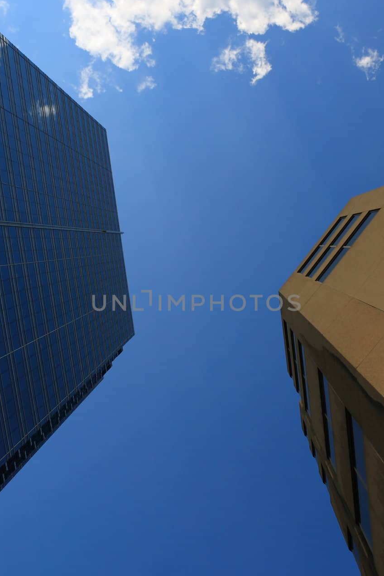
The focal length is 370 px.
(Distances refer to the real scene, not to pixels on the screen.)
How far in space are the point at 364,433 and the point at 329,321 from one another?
453 cm

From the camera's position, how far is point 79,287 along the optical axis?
2618 inches

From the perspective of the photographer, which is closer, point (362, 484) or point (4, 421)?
point (362, 484)

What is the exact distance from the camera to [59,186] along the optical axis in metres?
62.3

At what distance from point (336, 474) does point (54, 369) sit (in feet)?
151

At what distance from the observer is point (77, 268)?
219 feet

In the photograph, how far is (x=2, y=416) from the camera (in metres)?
40.1

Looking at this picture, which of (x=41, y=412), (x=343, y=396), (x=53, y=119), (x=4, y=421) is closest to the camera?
(x=343, y=396)

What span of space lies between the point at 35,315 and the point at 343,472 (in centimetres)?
4518

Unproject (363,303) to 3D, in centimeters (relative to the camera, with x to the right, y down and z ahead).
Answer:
(590, 55, 1251)

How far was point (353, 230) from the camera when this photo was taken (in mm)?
20921

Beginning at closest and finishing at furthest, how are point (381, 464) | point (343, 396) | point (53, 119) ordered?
point (381, 464) → point (343, 396) → point (53, 119)

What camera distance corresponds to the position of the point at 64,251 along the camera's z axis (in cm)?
6260

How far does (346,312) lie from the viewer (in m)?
13.3

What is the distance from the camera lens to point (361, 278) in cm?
1430

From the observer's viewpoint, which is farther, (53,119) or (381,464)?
(53,119)

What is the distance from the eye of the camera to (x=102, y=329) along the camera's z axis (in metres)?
73.4

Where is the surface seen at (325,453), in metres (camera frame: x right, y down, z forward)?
(7.21, 8.97, 19.35)

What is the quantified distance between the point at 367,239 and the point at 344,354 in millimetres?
8325

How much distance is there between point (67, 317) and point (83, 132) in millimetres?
39573

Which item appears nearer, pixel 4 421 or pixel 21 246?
pixel 4 421

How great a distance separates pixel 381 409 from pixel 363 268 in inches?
285

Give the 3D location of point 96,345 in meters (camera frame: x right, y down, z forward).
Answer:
(-18.30, 11.15, 69.97)
